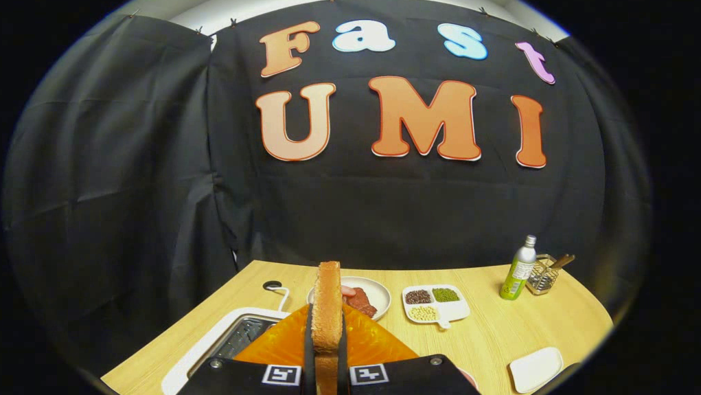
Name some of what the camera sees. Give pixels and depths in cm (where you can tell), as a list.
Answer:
- white toaster [231, 339]: 19.2 cm
- green bottle [519, 269]
- small white dish [535, 368]

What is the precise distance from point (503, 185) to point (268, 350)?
849mm

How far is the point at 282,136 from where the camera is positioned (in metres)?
0.80

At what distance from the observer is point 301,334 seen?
0.09 meters

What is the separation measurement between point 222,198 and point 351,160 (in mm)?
579

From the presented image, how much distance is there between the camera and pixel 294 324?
0.10m

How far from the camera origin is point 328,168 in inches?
31.13

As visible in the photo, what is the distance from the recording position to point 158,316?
1.688 feet

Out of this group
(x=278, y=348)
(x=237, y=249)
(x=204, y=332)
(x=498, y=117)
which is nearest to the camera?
(x=278, y=348)

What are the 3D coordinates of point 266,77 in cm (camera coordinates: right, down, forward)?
(-32.6, -57.8, 76.1)

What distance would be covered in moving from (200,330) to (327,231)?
0.60 metres

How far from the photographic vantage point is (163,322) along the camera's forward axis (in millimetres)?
524

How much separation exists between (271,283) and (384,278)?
343 millimetres

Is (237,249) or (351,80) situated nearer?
(351,80)

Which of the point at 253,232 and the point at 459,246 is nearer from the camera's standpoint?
the point at 459,246

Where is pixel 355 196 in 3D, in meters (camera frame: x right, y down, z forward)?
(0.020, -0.006, 0.790)

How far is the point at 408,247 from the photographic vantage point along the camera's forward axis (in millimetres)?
781

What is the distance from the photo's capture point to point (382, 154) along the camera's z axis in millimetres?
736
